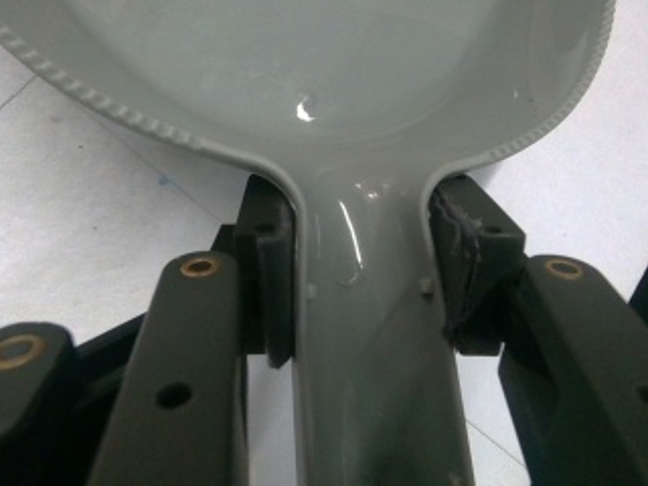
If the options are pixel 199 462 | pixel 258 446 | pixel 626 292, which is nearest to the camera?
pixel 199 462

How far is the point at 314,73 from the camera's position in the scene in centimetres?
12.8

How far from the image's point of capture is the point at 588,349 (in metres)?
0.06

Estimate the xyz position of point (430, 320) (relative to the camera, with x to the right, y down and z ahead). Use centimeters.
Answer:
(2.1, 1.5, 8.7)

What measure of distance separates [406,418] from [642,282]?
0.452 ft

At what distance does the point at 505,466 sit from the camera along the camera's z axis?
14.3 centimetres

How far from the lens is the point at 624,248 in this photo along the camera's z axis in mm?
165

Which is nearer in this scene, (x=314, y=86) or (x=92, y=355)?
(x=92, y=355)

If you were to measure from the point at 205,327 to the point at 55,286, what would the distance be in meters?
0.07

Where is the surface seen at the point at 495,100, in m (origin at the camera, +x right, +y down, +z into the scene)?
(0.050, -0.042, 0.127)

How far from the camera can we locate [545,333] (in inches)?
2.68

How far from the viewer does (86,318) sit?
114 millimetres

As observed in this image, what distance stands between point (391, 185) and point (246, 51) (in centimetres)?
6.0

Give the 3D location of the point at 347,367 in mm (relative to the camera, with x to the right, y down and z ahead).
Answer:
(4, 24, 85)

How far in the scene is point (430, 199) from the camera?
9.6 cm

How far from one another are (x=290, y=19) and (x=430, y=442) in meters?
0.12

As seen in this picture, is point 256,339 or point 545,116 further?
point 545,116

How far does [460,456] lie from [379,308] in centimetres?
3.0

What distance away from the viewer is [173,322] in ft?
0.21

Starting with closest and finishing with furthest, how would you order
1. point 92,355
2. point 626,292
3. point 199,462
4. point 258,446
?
1. point 199,462
2. point 92,355
3. point 258,446
4. point 626,292

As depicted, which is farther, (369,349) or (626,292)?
(626,292)

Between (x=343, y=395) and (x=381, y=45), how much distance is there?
107mm

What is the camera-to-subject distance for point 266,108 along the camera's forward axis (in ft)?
0.40
